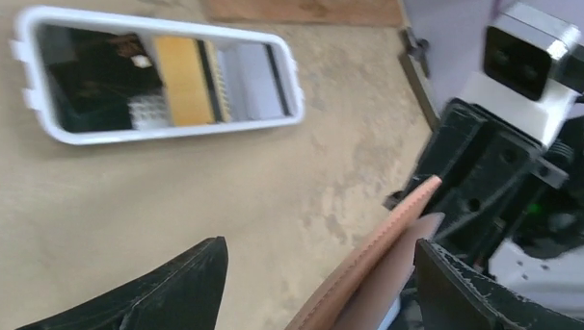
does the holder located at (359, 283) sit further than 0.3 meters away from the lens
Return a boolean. False
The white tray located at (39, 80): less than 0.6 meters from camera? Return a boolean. True
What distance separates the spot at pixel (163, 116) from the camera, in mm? Approximately 390 millimeters
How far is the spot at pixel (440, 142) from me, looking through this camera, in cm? Approximately 22.6 centimeters
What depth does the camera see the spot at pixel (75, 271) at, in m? Approximately 0.348 meters
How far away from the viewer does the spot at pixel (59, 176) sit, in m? Approximately 0.354 meters
